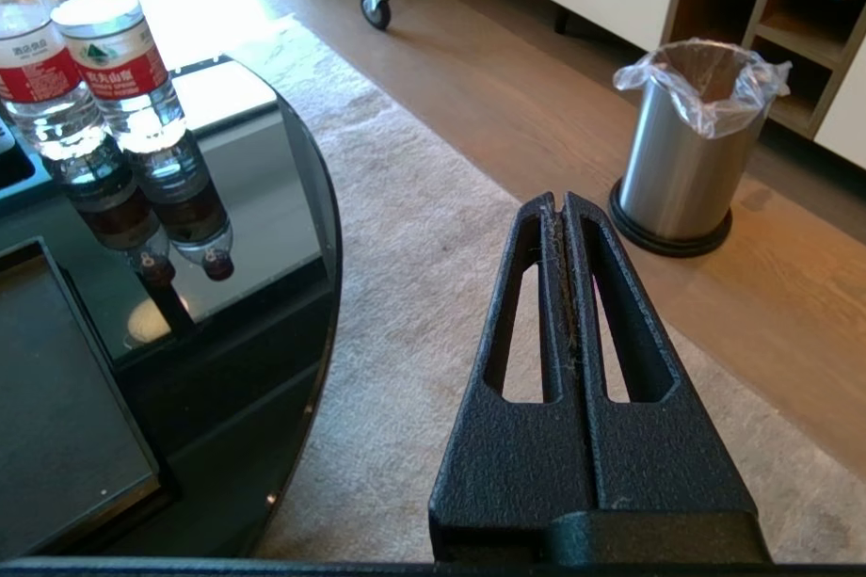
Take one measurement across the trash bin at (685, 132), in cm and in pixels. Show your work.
True span ≈ 36.6 cm
Opposite edges: (648, 250), (714, 42)
Apparent span = sqrt((714 - 648)^2 + (250 - 42)^2) = 218 px
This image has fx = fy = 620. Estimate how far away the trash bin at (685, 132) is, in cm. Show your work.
Depth = focal length * true span / apparent span = 620 * 36.6 / 218 = 104.1 cm
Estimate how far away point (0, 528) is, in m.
0.334
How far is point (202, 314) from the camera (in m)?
0.442
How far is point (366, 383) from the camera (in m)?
0.897
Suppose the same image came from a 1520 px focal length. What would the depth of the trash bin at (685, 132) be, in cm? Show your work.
Depth = focal length * true span / apparent span = 1520 * 36.6 / 218 = 255.2 cm
